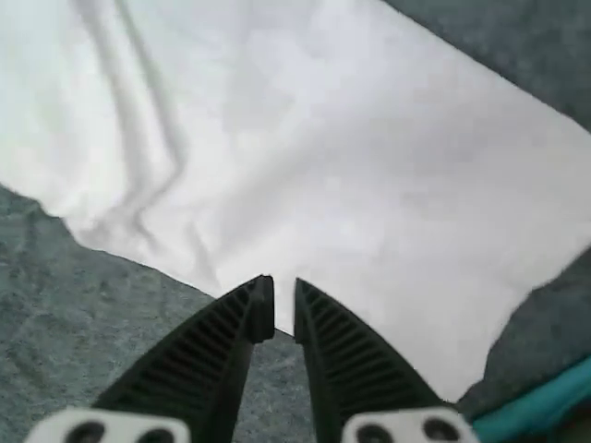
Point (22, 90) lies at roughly 16.9cm from the camera.
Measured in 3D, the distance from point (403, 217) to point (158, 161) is 11.2cm.
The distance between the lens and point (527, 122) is 17.4cm.
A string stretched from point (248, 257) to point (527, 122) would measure 13.6cm.
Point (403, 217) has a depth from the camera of 19.2cm.
